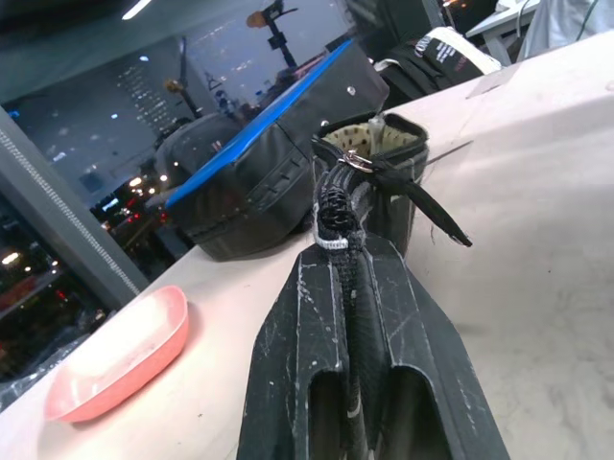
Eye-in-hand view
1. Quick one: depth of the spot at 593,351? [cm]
16.4 centimetres.
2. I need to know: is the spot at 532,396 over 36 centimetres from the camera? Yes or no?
No.
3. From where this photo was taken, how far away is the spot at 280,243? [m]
0.466 metres.
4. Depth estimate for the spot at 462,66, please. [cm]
79.2 centimetres.
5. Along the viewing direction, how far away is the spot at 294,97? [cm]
46.5 centimetres.
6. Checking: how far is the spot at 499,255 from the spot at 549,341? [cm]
7.5 centimetres.
